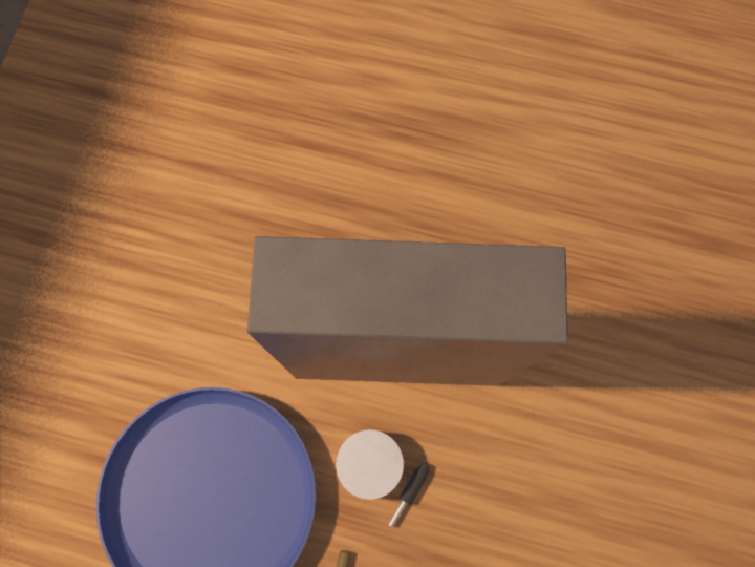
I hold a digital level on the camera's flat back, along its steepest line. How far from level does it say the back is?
13 deg
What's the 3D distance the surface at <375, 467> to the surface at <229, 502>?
9.7 cm
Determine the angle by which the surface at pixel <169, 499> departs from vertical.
90 deg
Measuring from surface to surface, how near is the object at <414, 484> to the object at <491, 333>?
5.1 cm
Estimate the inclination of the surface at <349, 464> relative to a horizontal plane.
0 deg
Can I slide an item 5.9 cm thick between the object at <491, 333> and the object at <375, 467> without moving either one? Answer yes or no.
no
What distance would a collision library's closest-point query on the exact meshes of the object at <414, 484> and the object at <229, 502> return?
4.7 cm
